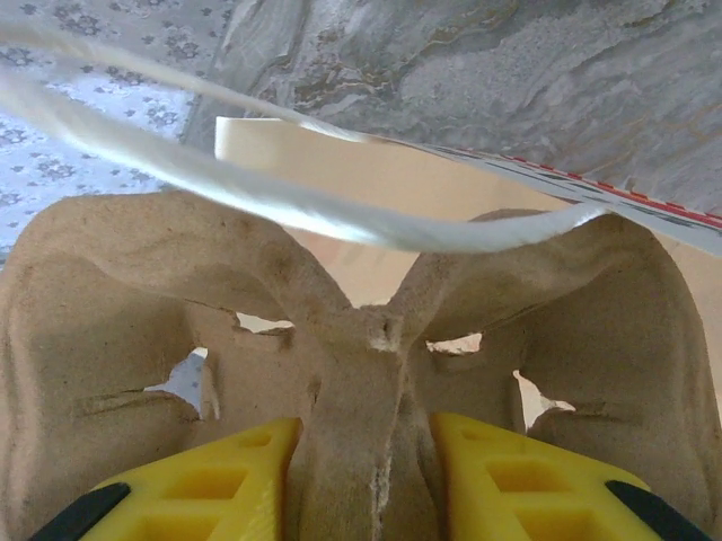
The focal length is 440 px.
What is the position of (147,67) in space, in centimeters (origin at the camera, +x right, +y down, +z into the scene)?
(-30.1, -28.6, 61.0)

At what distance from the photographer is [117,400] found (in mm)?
117

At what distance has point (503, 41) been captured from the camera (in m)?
0.354

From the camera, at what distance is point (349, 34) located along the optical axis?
45.8cm

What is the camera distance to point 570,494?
0.199 feet

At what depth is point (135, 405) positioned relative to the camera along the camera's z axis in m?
0.119

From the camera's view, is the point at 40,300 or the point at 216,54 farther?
the point at 216,54

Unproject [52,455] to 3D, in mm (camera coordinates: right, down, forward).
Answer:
(-77, 46, 109)

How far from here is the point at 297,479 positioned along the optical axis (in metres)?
0.072

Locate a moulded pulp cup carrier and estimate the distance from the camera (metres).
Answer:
[340, 304], 0.076 metres

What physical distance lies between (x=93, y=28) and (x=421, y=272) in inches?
25.36

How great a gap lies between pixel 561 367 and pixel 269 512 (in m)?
0.086

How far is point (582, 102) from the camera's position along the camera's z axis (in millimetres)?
322

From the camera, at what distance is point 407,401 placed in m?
0.076

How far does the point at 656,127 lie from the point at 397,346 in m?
0.313

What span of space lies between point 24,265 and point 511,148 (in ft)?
1.141

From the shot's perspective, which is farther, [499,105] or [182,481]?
[499,105]

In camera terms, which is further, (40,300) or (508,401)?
(508,401)
